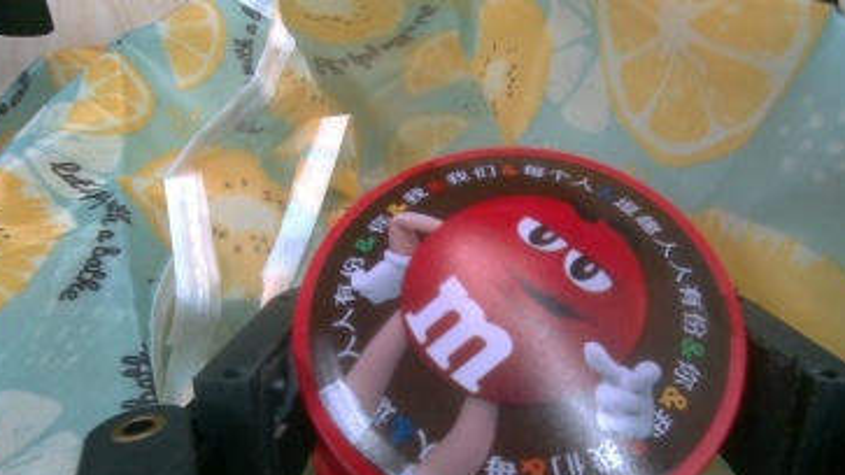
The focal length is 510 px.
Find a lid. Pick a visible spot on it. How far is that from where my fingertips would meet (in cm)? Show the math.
Where the fingertips would meet: pixel (497, 308), depth ≈ 11.2 cm
Lid: pixel (517, 322), depth ≈ 6.5 cm
Ahead = object depth - fingertip depth = 6.5 - 11.2 = -4.7 cm
Right of the fingertips ≈ -0.1 cm
Down from the fingertips ≈ -0.1 cm
Distance = sqrt(ahead^2 + right^2 + down^2) = sqrt((-4.7)^2 + (-0.1)^2 + (-0.1)^2) = 4.7 cm
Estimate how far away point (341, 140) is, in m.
0.130
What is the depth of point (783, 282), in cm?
8.7
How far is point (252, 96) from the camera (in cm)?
12.6
